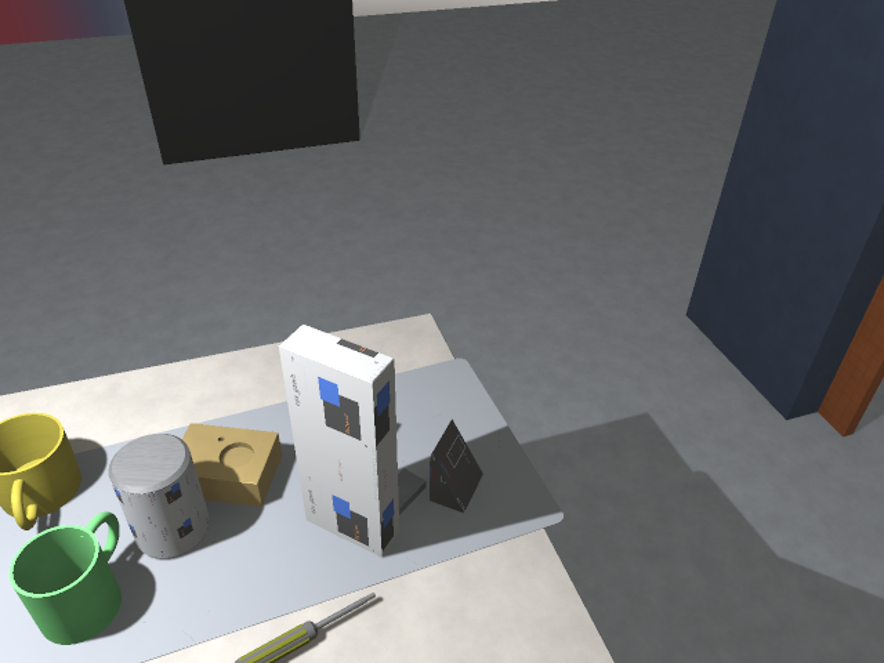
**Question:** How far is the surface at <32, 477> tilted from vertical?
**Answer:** 0°.

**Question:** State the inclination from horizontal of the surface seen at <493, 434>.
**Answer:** 0°.

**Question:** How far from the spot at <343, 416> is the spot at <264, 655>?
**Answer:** 0.223 m.

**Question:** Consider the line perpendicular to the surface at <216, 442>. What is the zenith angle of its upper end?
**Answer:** 4°.

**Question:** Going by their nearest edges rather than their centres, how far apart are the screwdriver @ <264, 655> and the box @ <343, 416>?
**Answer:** 0.044 m.

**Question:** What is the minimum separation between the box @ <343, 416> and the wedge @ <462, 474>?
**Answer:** 0.052 m.

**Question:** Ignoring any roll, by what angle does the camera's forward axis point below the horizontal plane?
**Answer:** 39°.

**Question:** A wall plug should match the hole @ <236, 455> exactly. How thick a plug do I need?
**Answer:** 0.037 m.

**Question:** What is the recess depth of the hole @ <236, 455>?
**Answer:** 0.008 m.

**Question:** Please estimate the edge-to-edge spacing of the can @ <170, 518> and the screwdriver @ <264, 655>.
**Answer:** 0.135 m.

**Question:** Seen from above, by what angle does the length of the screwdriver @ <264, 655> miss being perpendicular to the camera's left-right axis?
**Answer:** 56°.

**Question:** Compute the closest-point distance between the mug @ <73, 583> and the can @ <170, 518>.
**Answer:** 0.007 m.

